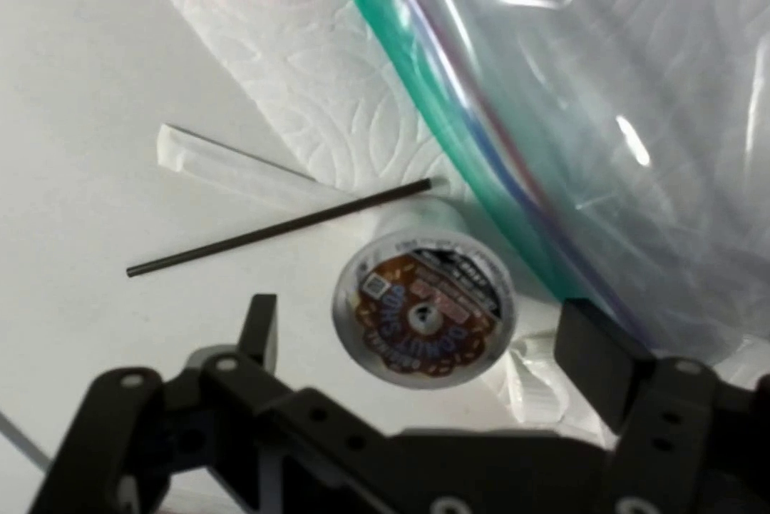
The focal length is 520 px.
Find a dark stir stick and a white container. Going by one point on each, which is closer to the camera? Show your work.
Dark stir stick: at (279, 227), depth ≈ 18.5 cm
White container: at (426, 315), depth ≈ 14.2 cm
Depths: 14.2 < 18.5
Closer to the camera: white container
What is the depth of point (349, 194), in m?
0.18
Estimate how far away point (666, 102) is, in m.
0.15
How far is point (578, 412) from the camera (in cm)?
16.9
